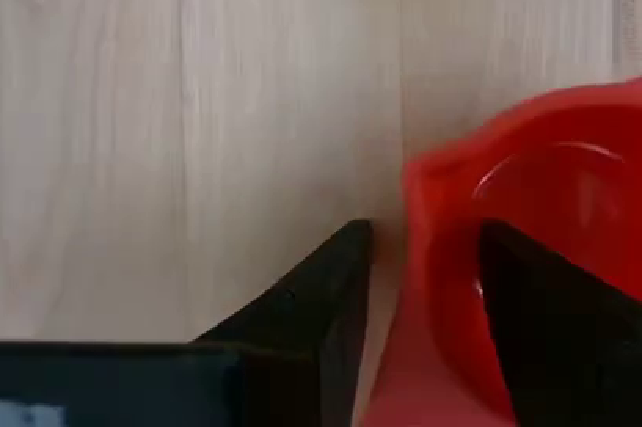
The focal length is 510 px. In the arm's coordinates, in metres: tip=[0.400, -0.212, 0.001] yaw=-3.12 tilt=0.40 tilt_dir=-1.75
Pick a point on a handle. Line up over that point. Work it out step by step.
Handle: pixel (408, 372)
Spot straight below the gripper: (422, 238)
Offset right in the picture ≈ -0.004 m
Offset up in the picture ≈ -0.029 m
Picture right, in the arm's axes = (cos(yaw), sin(yaw)) = (cos(-3.12), sin(-3.12)) = (-1.000, -0.022)
Picture up, in the arm's axes = (-sin(yaw), cos(yaw)) = (0.022, -1.000)
Move = offset right * picture right + offset up * picture up = -0.004 * (-1.000, -0.022) + (-0.029) * (0.022, -1.000) = (0.003, 0.029) m
New position = tip + move = (0.400, -0.212) + (0.003, 0.029) = (0.403, -0.183) m
Length of the move = sqrt(0.003^2 + 0.029^2) = 0.029 m
Lined up before the move (within 0.02 m)? 0.029 >= 0.02, so no
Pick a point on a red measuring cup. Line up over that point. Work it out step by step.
Red measuring cup: pixel (623, 208)
Spot straight below the gripper: (422, 238)
Offset right in the picture ≈ 0.045 m
Offset up in the picture ≈ 0.006 m
Picture right, in the arm's axes = (cos(yaw), sin(yaw)) = (cos(-3.12), sin(-3.12)) = (-1.000, -0.022)
Picture up, in the arm's axes = (-sin(yaw), cos(yaw)) = (0.022, -1.000)
Move = offset right * picture right + offset up * picture up = 0.045 * (-1.000, -0.022) + 0.006 * (0.022, -1.000) = (-0.045, -0.007) m
New position = tip + move = (0.400, -0.212) + (-0.045, -0.007) = (0.355, -0.219) m
Length of the move = sqrt((-0.045)^2 + (-0.007)^2) = 0.046 m
Lined up before the move (within 0.02 m)? 0.046 >= 0.02, so no
